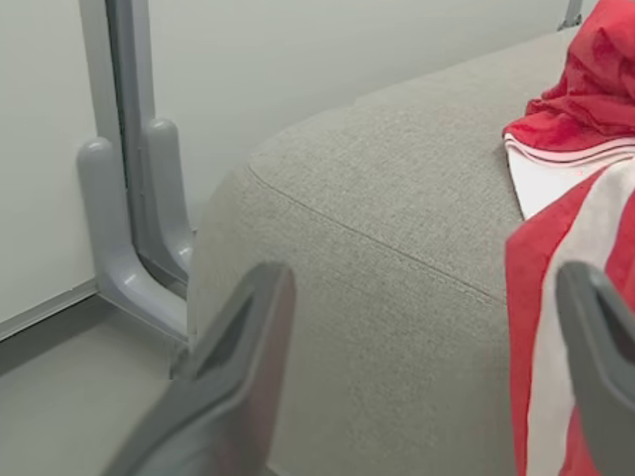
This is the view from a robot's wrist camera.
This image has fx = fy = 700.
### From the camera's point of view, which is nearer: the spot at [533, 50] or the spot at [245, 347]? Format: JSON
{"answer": "spot at [245, 347]"}

